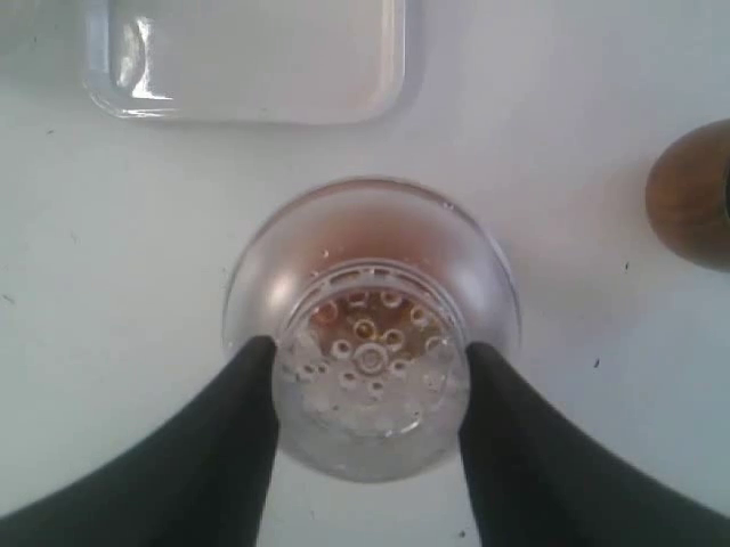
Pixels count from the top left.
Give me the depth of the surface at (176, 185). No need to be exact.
31 centimeters
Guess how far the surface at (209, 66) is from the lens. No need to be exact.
30 centimeters
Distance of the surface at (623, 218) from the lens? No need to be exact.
30 centimeters
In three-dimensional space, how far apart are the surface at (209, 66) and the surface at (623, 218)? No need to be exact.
23 centimeters
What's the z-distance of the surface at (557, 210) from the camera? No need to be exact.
30 centimeters
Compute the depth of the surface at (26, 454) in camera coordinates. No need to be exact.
32 centimeters
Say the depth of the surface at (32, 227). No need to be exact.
31 centimeters
